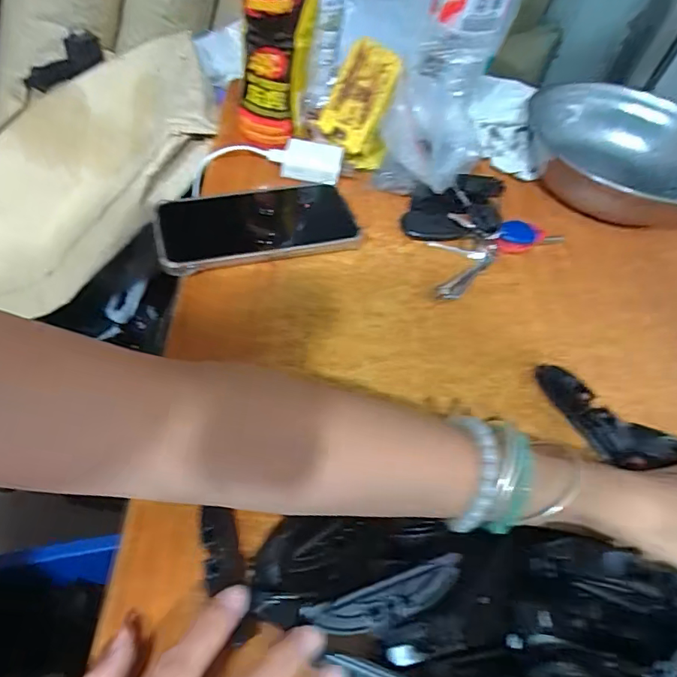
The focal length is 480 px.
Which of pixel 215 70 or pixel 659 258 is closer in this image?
pixel 659 258

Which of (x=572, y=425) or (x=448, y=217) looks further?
(x=448, y=217)

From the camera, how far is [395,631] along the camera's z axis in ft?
0.775

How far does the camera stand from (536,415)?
0.349 m

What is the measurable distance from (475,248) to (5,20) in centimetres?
134.3

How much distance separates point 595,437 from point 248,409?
0.246 metres

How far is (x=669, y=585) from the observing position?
220 millimetres

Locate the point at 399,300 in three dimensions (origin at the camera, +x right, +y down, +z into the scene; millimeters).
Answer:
(45, -30, 392)

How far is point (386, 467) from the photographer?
22.6 centimetres

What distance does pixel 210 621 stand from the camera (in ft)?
0.666

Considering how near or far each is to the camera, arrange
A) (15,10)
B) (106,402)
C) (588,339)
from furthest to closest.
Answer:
(15,10), (588,339), (106,402)

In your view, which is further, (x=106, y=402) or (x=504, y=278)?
(x=504, y=278)

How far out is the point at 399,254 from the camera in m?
0.428

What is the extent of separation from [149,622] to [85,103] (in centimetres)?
71.4

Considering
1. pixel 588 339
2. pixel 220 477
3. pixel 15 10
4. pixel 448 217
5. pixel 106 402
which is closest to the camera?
pixel 106 402

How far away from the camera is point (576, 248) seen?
0.463 metres

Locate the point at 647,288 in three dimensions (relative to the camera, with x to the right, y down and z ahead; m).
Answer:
(0.257, -0.042, 0.443)

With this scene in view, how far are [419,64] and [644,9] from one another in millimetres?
1037

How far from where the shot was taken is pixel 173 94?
24.63 inches

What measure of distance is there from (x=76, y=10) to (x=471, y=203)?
3.938 ft

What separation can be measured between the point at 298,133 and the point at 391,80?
97mm

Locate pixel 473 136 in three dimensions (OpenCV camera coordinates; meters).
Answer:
(0.136, -0.209, 0.521)

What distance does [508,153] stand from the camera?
20.60 inches
